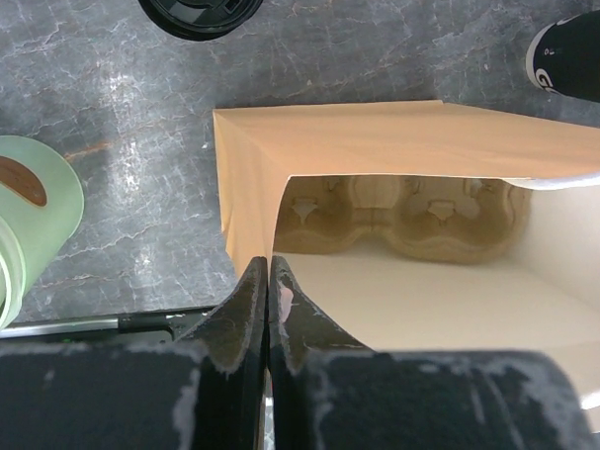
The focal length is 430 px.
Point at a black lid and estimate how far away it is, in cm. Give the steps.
Pixel: (198, 5)
Edge pixels: (142, 7), (258, 7)
Size in the image = 258 − 142 = 116 px
Real size ≈ 8.1 cm
Depth = focal length × real size / size in the image = 430 × 8.1 / 116 = 30.0 cm
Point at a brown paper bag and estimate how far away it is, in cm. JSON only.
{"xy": [579, 297], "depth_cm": 26.5}
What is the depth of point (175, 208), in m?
0.391
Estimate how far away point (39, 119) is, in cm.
34.8
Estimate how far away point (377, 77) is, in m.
0.381
